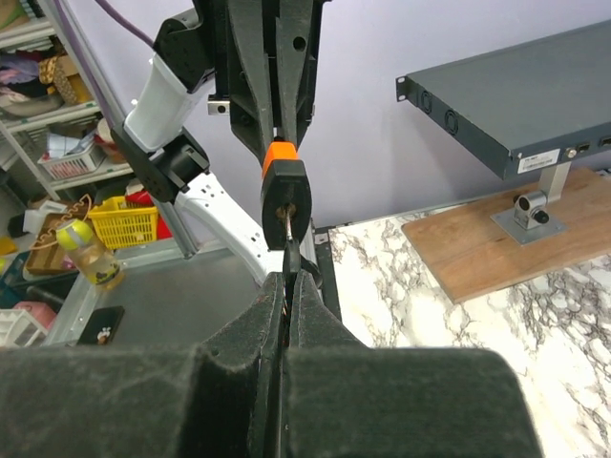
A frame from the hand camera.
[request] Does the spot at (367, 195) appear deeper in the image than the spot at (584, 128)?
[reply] yes
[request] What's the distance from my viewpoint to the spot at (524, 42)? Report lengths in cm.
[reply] approximately 67 centimetres
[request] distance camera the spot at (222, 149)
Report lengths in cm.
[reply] approximately 77 centimetres
